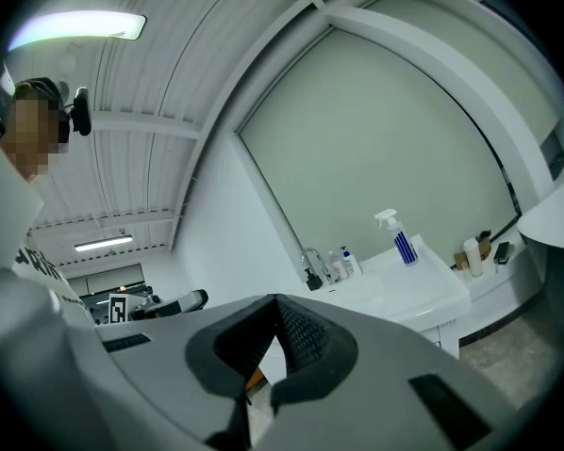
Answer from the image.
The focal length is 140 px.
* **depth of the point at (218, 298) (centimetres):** 187.9
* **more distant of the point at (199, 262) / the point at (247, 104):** point at (199, 262)
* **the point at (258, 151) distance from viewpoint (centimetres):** 128.3
